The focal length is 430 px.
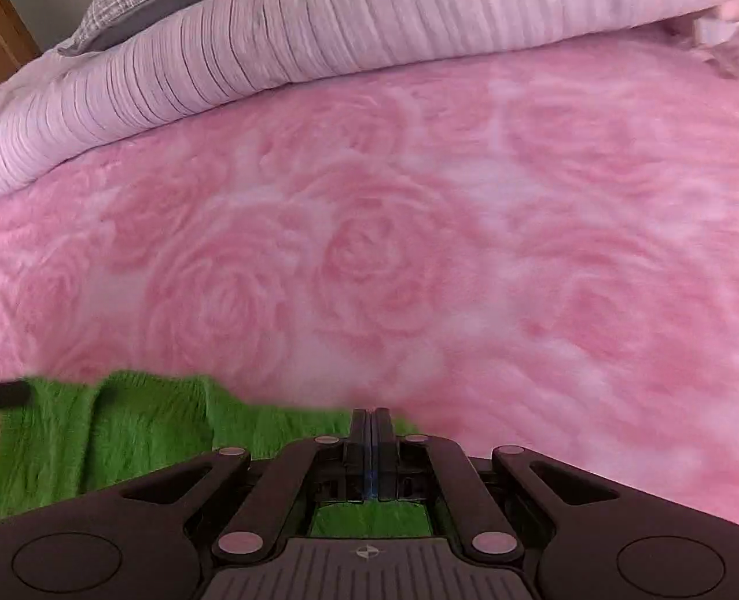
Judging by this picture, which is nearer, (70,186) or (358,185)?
(358,185)

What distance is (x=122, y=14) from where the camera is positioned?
1.222ft

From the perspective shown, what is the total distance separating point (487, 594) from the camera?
0.148 feet

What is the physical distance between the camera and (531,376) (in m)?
0.186

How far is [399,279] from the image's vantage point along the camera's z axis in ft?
0.757

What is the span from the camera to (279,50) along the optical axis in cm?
36.1

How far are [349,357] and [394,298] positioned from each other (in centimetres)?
3.9

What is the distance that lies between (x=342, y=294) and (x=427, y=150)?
123 millimetres

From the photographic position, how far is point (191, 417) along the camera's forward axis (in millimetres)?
193

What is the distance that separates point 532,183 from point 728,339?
0.486ft

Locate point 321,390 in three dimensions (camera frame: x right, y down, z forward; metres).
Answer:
(-0.023, 0.043, 0.206)

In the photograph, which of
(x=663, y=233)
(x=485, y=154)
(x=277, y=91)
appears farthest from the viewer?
(x=277, y=91)

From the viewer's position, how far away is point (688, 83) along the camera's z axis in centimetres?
27.8

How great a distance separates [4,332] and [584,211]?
476 mm

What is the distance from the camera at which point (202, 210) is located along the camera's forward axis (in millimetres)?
305

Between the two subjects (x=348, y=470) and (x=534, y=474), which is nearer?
(x=534, y=474)

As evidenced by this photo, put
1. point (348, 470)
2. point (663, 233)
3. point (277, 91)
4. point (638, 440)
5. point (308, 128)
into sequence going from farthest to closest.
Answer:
1. point (277, 91)
2. point (308, 128)
3. point (663, 233)
4. point (638, 440)
5. point (348, 470)

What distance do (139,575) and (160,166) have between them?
390 millimetres

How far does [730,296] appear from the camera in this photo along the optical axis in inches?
7.00

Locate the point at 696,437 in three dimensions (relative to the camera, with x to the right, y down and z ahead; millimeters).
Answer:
(149, 60, 149)

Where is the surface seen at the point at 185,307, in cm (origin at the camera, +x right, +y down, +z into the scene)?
(-11.6, 0.4, 25.8)

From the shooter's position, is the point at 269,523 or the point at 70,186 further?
the point at 70,186

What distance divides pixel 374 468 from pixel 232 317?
0.550 feet
